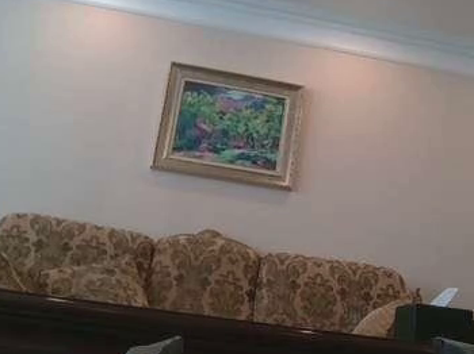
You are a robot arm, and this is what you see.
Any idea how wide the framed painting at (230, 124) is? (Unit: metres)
0.823 m.

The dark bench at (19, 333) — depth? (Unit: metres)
0.748 m.

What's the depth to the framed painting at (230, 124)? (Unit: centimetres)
316.6 cm.

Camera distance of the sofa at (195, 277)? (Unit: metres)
2.642 m.

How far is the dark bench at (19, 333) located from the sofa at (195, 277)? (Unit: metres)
1.897 m.

